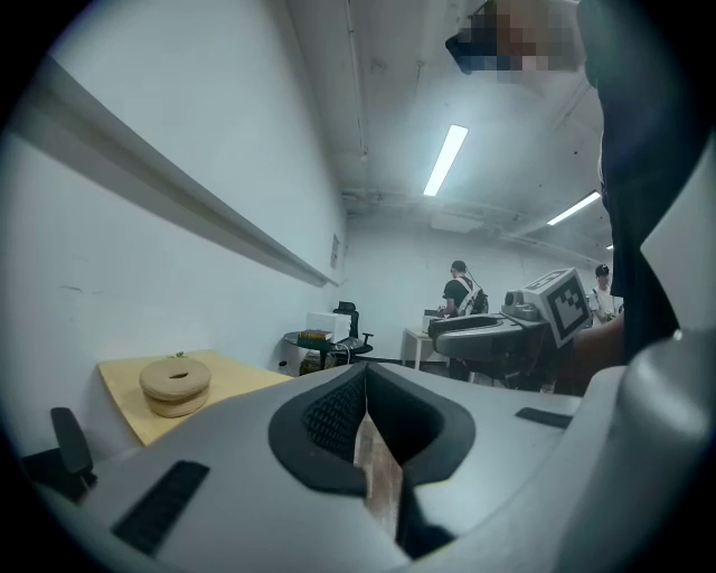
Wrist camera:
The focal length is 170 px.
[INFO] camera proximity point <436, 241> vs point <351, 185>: point <351, 185>
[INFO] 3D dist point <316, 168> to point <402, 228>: 2.37 m
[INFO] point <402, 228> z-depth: 3.55 m
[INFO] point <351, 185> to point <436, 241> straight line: 2.13 m
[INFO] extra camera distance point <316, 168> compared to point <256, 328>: 0.45 m
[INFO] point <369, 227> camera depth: 3.61 m
